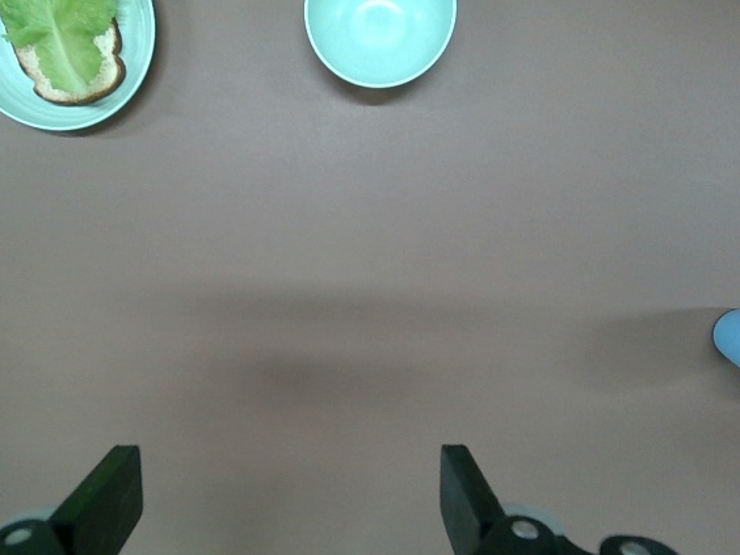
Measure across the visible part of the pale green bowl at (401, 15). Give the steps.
True size ~ 13.5 cm
Edge pixels: (305, 15), (455, 15)
Size in pixels = 455 - 305 = 150 px
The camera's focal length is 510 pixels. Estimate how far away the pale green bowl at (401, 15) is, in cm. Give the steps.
Distance = focal length * true size / size in pixels = 510 * 13.5 / 150 = 45.9 cm
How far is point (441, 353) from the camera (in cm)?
55.6
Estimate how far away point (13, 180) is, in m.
0.536
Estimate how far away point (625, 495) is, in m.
0.579
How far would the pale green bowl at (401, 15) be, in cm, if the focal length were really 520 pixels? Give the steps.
Distance = focal length * true size / size in pixels = 520 * 13.5 / 150 = 46.8 cm
